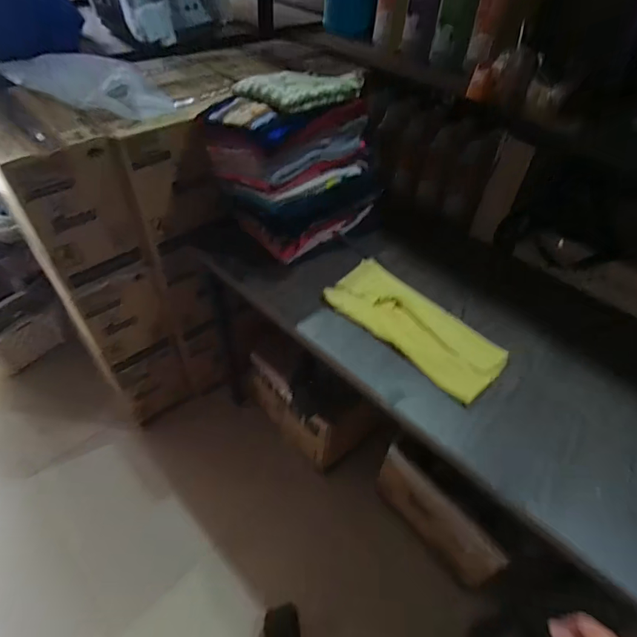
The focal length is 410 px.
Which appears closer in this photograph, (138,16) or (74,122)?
(74,122)

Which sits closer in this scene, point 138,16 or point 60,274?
point 60,274

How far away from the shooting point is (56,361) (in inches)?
70.26

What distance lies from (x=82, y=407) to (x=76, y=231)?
1259 millimetres

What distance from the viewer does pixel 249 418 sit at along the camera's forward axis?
1.694 metres

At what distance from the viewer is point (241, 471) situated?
1681 millimetres

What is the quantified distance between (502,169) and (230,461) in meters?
1.471

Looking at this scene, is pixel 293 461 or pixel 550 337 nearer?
pixel 550 337

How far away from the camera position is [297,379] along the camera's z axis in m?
1.181

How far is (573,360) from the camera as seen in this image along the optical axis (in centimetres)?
83.7

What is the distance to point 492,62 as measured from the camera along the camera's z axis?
3.462ft

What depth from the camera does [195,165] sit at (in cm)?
102.7

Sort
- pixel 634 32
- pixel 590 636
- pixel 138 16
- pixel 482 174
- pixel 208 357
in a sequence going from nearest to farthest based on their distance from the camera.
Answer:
pixel 590 636
pixel 634 32
pixel 138 16
pixel 482 174
pixel 208 357

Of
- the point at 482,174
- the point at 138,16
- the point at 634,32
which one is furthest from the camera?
the point at 482,174

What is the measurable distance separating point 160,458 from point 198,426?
0.625ft

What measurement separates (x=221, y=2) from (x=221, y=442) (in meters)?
1.586

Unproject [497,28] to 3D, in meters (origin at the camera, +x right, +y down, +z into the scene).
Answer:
(0.495, -0.802, 1.130)

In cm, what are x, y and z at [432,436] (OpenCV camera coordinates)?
(20.3, 21.0, 72.8)

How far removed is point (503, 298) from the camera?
39.15 inches

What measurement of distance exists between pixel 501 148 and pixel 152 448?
166.4 cm

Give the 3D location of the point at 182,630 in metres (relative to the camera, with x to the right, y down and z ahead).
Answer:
(-0.380, 0.872, 1.142)

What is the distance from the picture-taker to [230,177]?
955 mm

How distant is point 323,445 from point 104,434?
94.2 cm
